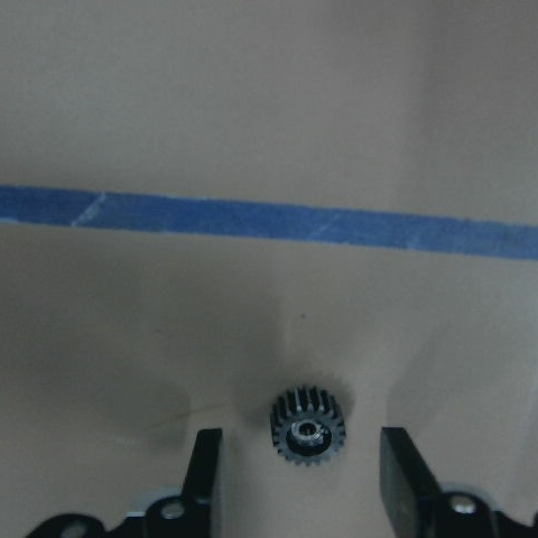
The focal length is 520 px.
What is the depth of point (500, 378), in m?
0.158
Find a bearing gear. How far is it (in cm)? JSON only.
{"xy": [306, 419], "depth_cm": 15.1}
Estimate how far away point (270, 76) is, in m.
0.126
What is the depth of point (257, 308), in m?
0.147
